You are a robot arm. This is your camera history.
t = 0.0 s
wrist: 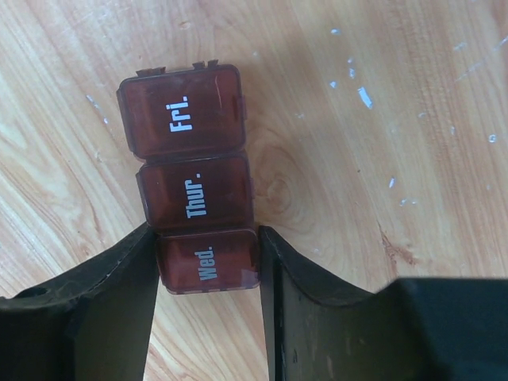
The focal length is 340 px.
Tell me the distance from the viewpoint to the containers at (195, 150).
About 4.4 inches.
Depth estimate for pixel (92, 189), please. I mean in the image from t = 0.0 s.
About 5.5 inches.
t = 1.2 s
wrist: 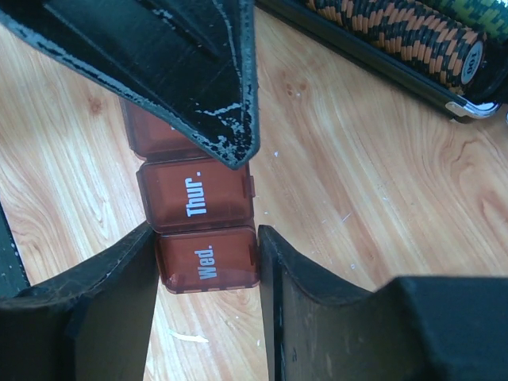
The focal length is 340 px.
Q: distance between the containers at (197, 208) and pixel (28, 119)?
About 10.2 inches.
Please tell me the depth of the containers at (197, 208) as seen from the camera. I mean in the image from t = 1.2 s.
About 4.8 inches.
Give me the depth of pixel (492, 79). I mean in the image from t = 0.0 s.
About 5.2 inches.
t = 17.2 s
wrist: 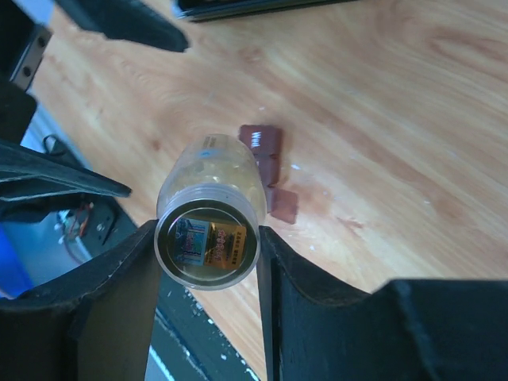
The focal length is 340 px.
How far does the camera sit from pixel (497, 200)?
About 10.2 inches.
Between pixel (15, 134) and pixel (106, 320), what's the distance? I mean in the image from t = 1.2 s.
About 11.2 inches.
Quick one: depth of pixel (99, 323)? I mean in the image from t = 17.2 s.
About 2.9 inches.
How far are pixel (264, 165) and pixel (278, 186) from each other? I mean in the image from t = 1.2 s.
About 0.8 inches.
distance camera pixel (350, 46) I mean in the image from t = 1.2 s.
About 9.9 inches.
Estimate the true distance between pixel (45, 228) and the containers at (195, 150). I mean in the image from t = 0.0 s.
About 3.5 inches.
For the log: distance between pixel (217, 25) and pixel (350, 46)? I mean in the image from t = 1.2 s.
About 7.7 inches.
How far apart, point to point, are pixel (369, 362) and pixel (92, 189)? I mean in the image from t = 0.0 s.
About 5.2 inches.
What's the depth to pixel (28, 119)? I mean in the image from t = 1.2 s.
About 11.3 inches.
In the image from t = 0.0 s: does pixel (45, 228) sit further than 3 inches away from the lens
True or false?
True.
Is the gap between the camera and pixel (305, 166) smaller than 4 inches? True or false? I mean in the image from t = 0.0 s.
False.
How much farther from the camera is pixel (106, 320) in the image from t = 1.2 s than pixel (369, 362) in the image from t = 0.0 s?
1.6 inches.
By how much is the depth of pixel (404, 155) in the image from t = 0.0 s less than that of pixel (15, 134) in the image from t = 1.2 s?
5.7 inches.
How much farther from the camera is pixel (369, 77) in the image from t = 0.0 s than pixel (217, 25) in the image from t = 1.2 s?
1.8 inches.
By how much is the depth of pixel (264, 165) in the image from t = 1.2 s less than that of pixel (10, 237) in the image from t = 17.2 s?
16.3 inches.
